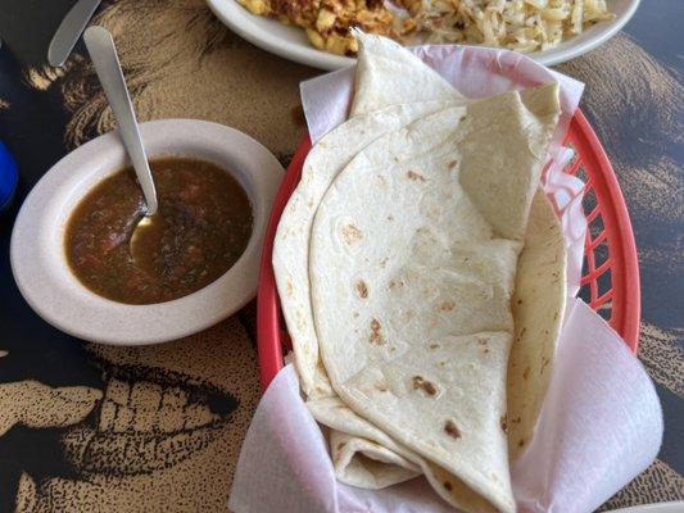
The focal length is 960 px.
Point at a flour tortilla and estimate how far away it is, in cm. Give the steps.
Location: (308, 199)
Edge pixels: (339, 476), (374, 37)
Span in pixels = √((374 − 339)² + (476 − 37)²) = 440 px
True span ≈ 18.4 cm
Distance from the camera = focal length × true span ÷ span in pixels = 960 × 18.4 ÷ 440 = 40.1 cm
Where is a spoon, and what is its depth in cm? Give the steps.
Location: (125, 125)
Edge pixels: (99, 27), (143, 260)
Span in pixels = √((143 − 99)² + (260 − 27)²) = 237 px
True span ≈ 10.4 cm
Distance from the camera = focal length × true span ÷ span in pixels = 960 × 10.4 ÷ 237 = 42.1 cm
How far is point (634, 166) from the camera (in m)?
0.462
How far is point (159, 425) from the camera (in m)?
0.379
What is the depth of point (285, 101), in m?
0.494
